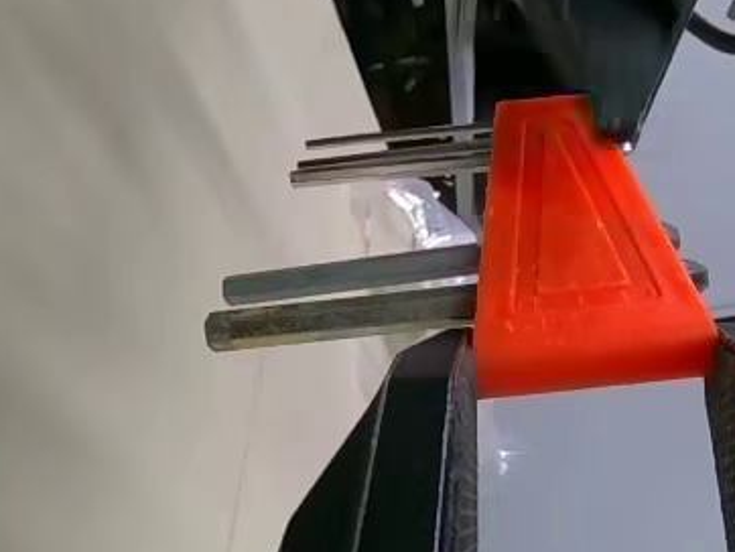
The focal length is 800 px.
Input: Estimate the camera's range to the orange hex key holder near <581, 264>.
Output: about 0.097 m
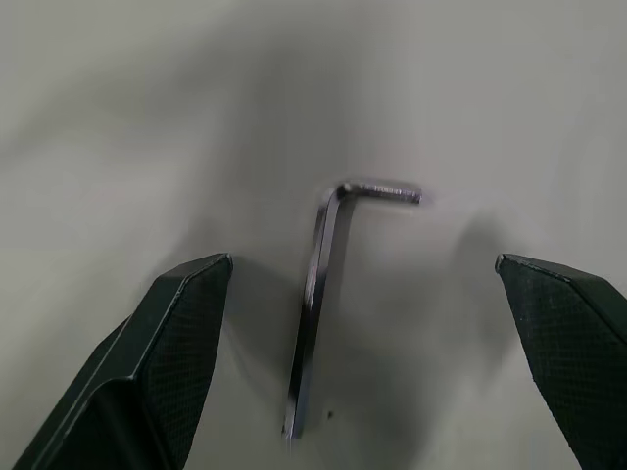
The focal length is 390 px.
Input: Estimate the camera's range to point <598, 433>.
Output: about 0.066 m
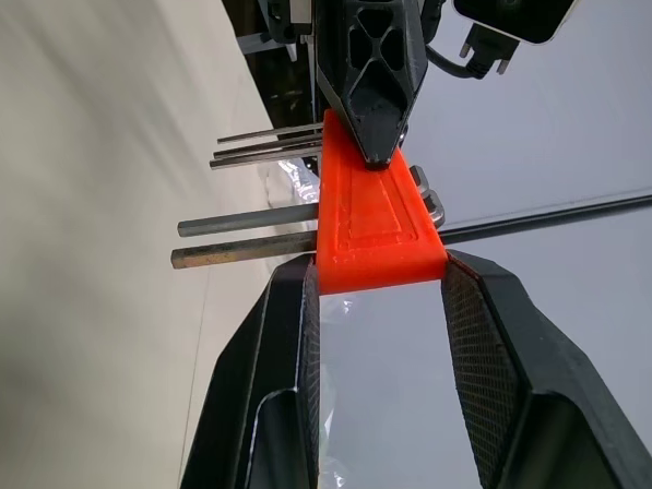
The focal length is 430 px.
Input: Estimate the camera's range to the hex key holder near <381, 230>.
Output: about 0.097 m
